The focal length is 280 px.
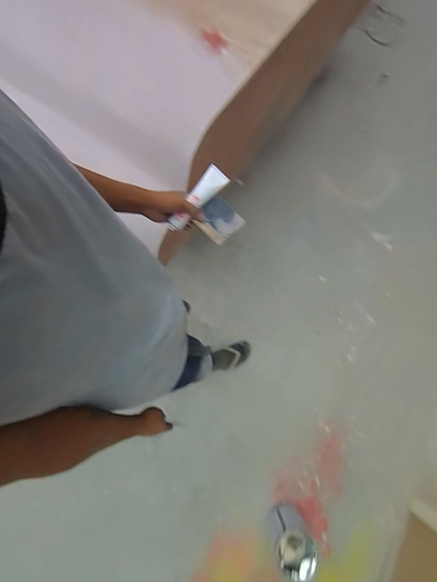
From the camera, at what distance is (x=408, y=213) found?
5.011 ft

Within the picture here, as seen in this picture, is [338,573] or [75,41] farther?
[338,573]

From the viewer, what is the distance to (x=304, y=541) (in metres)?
1.056

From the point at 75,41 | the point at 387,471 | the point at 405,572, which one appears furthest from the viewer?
the point at 387,471

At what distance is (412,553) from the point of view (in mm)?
1054

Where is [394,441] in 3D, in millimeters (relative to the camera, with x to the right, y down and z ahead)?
(793, 678, 1264)

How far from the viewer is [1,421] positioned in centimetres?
23.1

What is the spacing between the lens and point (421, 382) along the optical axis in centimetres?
134.6

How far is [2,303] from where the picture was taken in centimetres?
20.3

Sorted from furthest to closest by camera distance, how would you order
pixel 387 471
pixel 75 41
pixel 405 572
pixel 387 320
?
pixel 387 320, pixel 387 471, pixel 405 572, pixel 75 41

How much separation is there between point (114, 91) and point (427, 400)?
1726 mm

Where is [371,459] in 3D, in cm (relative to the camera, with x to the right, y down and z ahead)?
(67.0, 73.9, 123.1)

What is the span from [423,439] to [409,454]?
0.323ft

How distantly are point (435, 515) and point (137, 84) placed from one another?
69.18 inches

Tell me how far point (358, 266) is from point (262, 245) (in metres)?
0.532

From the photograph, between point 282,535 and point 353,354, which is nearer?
point 282,535

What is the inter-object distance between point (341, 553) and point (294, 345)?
836 mm

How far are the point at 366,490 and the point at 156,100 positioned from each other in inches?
63.43

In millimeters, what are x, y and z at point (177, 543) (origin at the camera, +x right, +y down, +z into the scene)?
(-173, 1065, 1187)

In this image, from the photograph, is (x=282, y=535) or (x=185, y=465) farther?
(x=185, y=465)

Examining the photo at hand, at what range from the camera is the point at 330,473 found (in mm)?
1245

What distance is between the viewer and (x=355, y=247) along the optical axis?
1540mm

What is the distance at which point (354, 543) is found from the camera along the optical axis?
1123 mm
